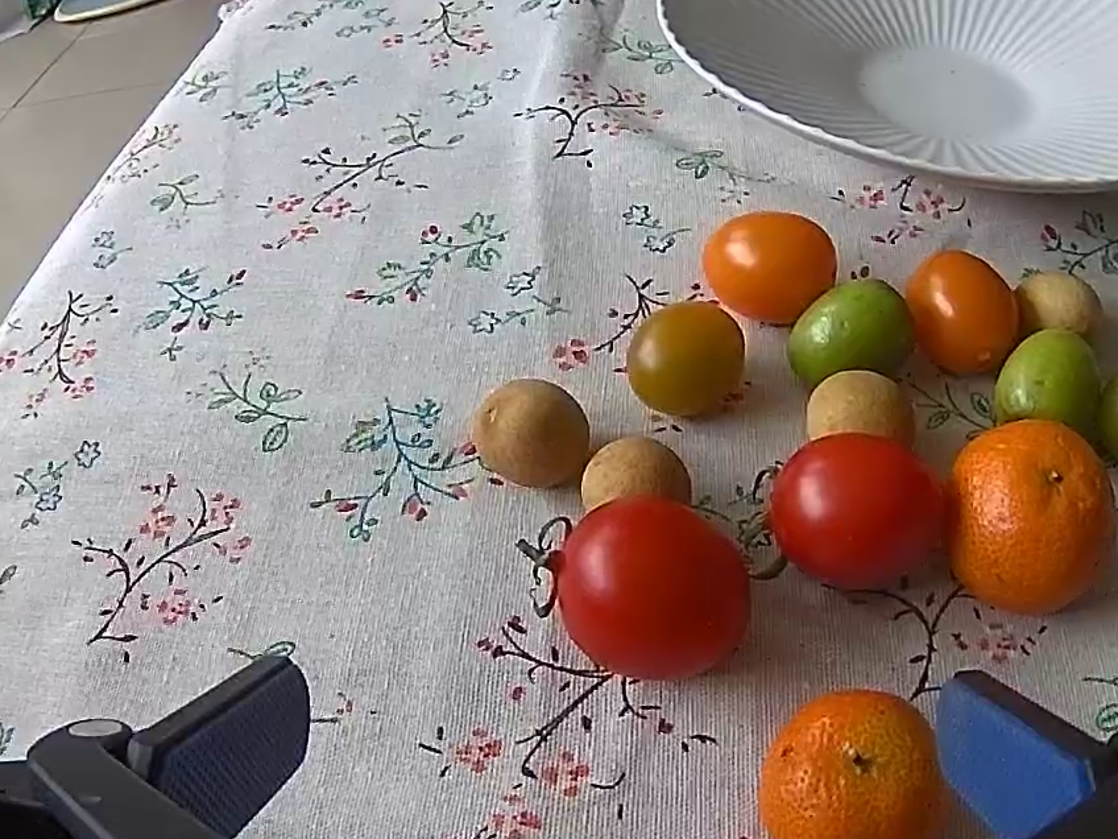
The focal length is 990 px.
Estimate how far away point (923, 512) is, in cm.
20.0
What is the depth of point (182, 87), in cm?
39.3
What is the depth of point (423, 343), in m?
0.28
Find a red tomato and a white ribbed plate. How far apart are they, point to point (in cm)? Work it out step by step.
Red tomato: pixel (853, 504), depth ≈ 19.9 cm
White ribbed plate: pixel (978, 46), depth ≈ 34.6 cm
Gap in the image plane ≈ 19.3 cm
Depth gap = 34.6 − 19.9 = 14.7 cm
Total distance = √(gap in the image plane² + depth gap²) = √(19.3² + 14.7²) = 24.3 cm
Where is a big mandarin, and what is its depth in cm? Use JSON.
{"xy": [1030, 541], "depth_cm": 19.1}
